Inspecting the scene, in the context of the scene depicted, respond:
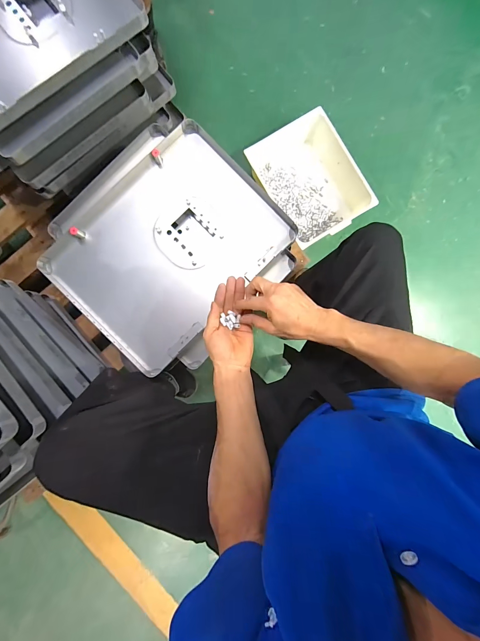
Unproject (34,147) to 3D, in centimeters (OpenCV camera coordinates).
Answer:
(-43.2, -36.2, 58.0)

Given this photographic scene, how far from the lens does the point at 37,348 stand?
63.7cm

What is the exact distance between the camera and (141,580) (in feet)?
3.12

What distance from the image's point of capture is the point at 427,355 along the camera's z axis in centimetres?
36.2

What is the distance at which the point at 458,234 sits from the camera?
0.96 meters

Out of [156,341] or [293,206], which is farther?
[293,206]

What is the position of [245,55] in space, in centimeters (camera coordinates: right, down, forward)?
(2.0, -94.0, 98.1)

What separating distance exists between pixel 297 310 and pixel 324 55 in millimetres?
1132

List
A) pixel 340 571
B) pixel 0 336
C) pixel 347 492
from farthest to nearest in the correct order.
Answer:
pixel 0 336 > pixel 347 492 > pixel 340 571

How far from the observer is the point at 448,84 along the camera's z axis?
984 millimetres

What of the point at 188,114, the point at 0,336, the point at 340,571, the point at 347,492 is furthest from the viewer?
the point at 188,114

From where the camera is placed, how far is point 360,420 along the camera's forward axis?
1.294 feet

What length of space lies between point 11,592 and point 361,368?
55.48 inches

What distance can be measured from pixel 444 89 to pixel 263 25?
688mm

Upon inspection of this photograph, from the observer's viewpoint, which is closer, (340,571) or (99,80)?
(340,571)

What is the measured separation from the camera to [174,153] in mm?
625

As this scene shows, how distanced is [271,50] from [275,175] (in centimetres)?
46.9

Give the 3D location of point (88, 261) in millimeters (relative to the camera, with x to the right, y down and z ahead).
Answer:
(-335, -131, 614)

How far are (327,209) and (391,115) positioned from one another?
1.352 feet

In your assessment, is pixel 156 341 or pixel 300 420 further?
pixel 156 341

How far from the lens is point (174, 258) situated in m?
0.61

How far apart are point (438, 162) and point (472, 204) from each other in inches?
7.31

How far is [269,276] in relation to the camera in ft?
2.91
